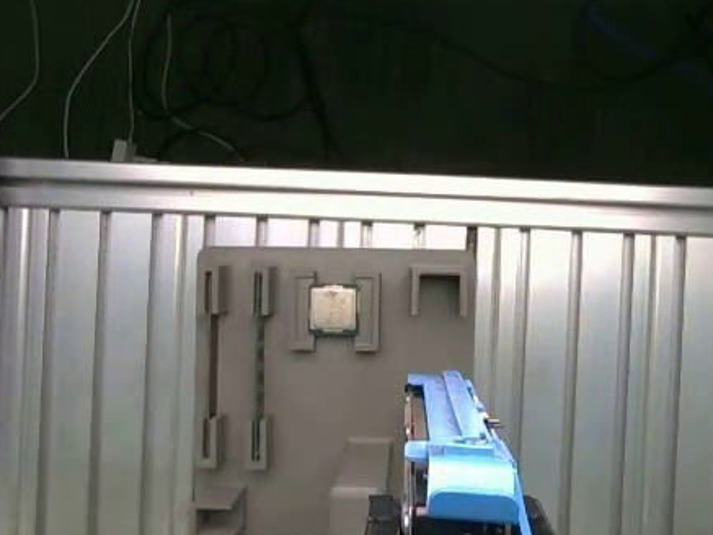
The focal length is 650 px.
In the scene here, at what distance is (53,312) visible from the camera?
0.515 m

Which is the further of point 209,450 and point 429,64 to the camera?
point 429,64

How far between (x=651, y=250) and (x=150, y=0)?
1252mm

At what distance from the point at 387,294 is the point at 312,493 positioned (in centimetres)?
15.9

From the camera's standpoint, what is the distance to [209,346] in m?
0.483

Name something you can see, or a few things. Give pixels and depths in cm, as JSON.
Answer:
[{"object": "square chip", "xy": [332, 312], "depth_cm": 47.3}, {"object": "disk", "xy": [464, 501], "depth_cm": 12.2}, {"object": "grey fixture plate", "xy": [289, 429], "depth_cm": 48.6}]

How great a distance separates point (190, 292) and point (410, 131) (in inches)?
35.77

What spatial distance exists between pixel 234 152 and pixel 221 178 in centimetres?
89.5

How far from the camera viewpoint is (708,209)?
18.39 inches

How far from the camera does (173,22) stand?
4.551 ft

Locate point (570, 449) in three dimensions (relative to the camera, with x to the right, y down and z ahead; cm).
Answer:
(16.3, 13.9, 47.5)

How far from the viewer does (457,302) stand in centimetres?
47.9

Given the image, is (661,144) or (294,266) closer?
(294,266)

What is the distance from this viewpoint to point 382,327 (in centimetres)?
48.0

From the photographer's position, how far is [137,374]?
1.667ft

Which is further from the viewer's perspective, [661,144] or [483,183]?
[661,144]

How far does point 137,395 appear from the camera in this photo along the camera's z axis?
50.8 cm

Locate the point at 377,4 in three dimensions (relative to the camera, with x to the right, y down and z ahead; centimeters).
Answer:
(4.6, -54.4, 133.4)
